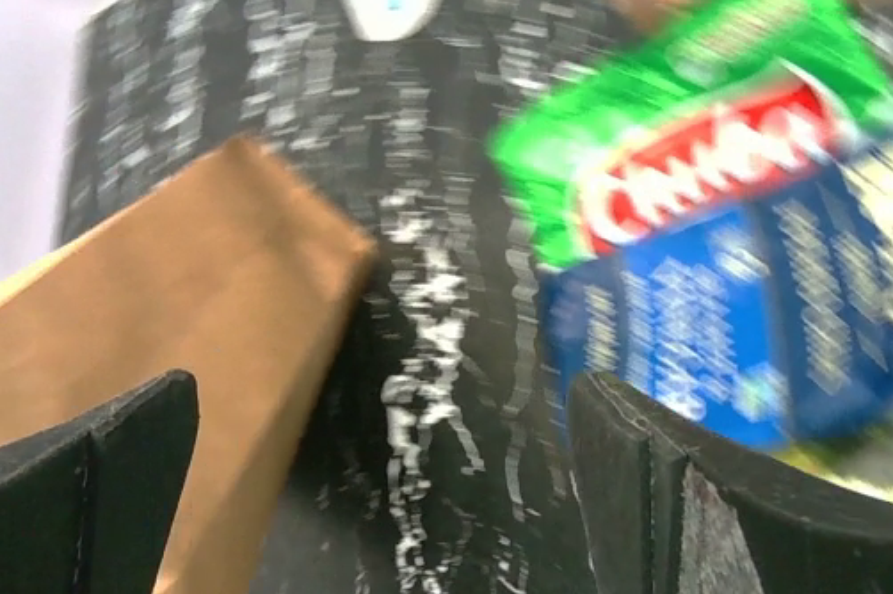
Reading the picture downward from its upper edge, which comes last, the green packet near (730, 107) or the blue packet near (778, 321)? The blue packet.
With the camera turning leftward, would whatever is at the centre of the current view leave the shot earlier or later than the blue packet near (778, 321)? Later.
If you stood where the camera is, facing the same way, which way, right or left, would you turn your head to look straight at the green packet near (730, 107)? Right.
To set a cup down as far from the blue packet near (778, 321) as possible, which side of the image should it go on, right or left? Left.
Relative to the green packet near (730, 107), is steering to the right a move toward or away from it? Toward.
